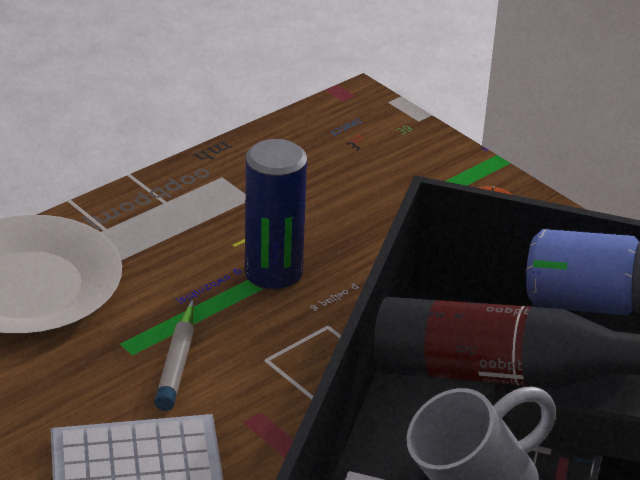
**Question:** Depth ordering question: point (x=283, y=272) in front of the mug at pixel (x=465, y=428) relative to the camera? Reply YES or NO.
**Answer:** NO

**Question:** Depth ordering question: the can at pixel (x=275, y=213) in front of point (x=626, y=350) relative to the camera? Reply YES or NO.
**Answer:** NO

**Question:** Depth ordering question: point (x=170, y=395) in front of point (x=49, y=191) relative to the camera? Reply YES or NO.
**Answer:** YES

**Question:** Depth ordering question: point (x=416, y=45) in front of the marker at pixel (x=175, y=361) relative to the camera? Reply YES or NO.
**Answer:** NO

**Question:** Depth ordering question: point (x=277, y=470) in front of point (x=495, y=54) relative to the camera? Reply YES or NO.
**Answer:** YES

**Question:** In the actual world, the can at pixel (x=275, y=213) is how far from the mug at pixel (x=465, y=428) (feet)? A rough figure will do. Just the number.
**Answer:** 1

